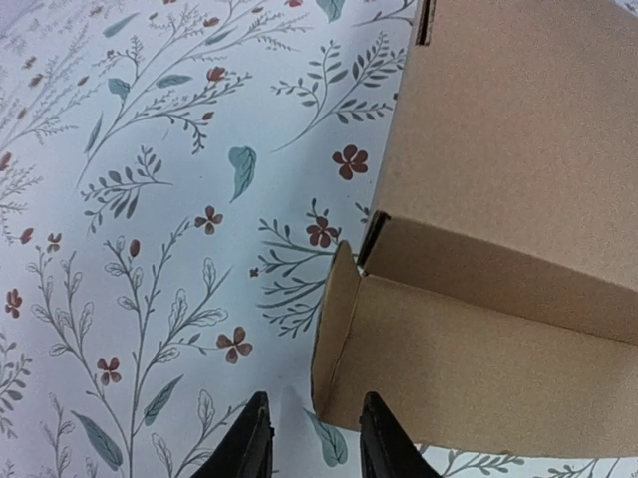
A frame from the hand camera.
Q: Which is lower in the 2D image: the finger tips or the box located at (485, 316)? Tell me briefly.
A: The finger tips are lower in the 2D image.
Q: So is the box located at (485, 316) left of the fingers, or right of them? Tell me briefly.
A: Right, as far as I can tell.
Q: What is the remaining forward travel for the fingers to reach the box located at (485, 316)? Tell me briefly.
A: 3.7 cm from the fingertips.
